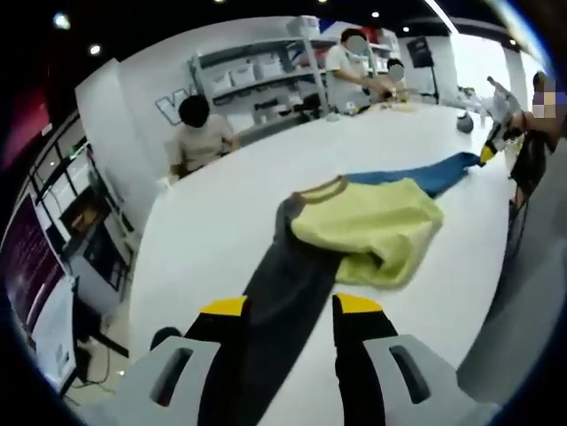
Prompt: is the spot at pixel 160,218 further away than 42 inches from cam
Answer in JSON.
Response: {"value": false}

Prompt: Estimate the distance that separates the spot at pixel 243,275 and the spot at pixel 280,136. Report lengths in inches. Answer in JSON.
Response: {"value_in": 36.7}

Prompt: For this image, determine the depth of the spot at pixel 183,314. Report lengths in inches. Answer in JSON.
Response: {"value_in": 9.7}

